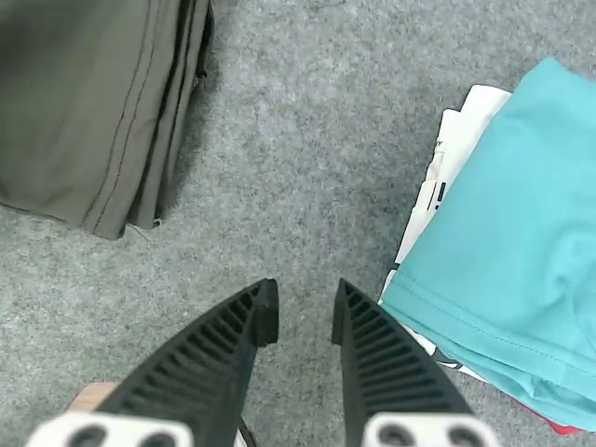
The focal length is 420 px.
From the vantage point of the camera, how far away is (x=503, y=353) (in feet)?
0.735

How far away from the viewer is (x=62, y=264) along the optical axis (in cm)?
23.9

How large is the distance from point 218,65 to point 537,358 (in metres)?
0.239

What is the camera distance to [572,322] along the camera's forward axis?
221 mm

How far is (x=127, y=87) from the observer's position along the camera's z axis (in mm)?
243

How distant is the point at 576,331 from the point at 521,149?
0.327ft

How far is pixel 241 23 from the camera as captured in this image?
0.254 meters

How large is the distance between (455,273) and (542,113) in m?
0.098

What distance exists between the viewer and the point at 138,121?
24.4 cm

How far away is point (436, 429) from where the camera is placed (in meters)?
0.072

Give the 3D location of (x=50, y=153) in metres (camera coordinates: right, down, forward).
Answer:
(-0.136, -0.037, 0.237)

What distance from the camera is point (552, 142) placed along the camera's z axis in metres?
0.229

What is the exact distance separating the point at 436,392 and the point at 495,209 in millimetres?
166

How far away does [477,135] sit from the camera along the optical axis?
0.253m

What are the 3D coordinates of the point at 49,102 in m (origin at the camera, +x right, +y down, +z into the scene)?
(-0.137, -0.066, 0.237)

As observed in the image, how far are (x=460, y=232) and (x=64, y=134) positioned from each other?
225mm

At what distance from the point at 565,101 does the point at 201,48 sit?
0.205 meters

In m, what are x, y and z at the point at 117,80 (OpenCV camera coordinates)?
(-0.101, -0.080, 0.243)
